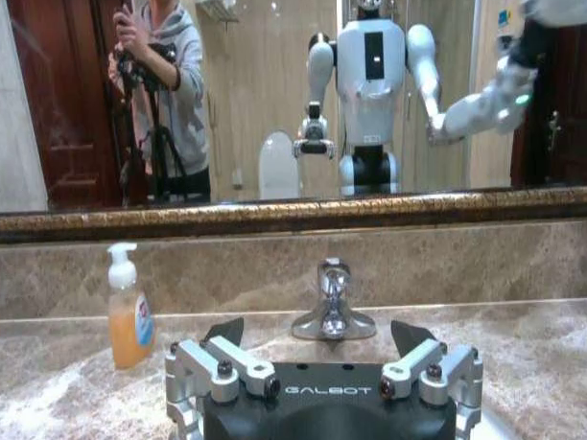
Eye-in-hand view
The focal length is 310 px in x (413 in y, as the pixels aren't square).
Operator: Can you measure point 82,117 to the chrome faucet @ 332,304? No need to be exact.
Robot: About 71 inches.
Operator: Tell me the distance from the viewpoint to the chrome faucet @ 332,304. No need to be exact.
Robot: 19 inches.
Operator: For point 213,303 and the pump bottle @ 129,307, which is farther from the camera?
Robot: I'd go with point 213,303.
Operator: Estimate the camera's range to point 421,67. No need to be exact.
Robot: I'd estimate 45 inches.
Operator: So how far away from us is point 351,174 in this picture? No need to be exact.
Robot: Depth: 47 inches.
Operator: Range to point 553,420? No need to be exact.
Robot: Approximately 14 inches.
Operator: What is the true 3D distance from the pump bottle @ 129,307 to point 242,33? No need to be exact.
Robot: Roughly 98 inches in a straight line.
